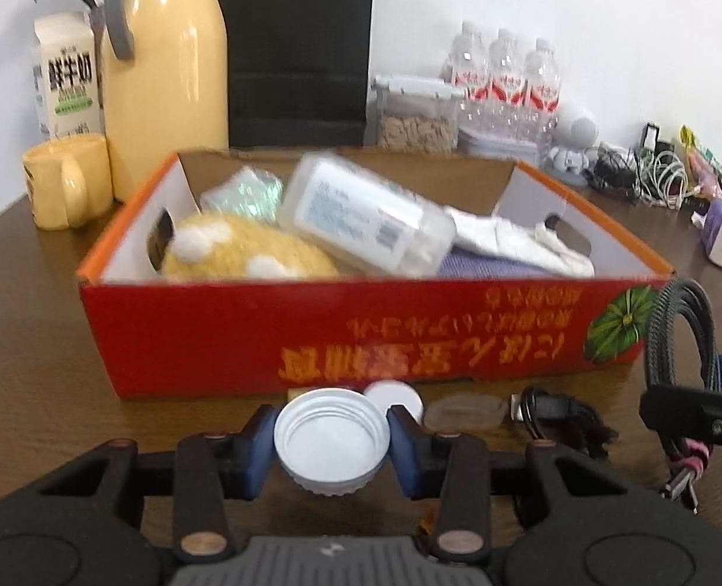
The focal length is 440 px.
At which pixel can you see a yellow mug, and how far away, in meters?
[67, 180], 0.316 meters

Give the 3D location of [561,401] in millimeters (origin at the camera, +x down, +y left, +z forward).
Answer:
(55, -104, 205)

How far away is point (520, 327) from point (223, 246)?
0.155 m

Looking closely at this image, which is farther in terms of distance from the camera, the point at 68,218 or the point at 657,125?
the point at 657,125

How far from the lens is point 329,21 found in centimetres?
46.3

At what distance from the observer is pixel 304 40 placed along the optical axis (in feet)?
1.560

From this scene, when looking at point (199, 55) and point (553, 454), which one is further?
point (199, 55)

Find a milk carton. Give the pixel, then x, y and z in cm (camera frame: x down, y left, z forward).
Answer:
[64,74], at (-26.8, 35.0, 39.0)

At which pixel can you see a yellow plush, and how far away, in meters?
(249, 253), 0.206 meters

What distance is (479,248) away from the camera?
0.870 ft

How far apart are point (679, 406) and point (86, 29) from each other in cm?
64.6

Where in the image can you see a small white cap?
(396, 397)

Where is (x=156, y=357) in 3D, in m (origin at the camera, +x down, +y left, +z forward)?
(0.029, 0.093, 0.183)

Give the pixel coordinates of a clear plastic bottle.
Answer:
(366, 215)

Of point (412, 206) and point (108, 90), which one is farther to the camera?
point (108, 90)

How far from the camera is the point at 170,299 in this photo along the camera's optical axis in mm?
167

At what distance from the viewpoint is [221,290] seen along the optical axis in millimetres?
169

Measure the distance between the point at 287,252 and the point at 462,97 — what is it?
1.343 ft

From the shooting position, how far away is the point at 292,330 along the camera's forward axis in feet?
0.613

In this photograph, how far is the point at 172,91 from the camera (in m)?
0.366

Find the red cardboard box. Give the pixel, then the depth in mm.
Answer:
(337, 339), 194 mm

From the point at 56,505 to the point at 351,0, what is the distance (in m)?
0.558

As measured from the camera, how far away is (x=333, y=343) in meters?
0.196
